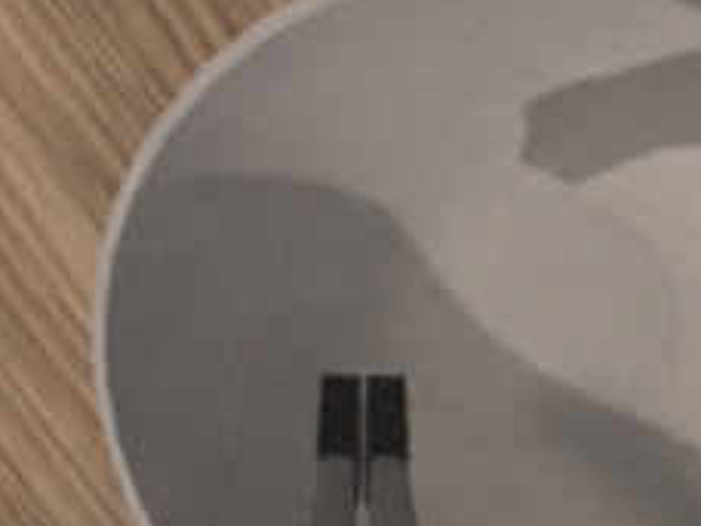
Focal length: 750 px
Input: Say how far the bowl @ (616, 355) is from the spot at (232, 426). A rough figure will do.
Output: 9cm
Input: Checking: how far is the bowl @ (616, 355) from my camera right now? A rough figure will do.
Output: 18cm
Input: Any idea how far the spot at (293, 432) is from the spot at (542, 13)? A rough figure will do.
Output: 12cm
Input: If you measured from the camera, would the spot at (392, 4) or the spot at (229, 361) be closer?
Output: The spot at (392, 4)
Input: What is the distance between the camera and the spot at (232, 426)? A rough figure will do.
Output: 19cm
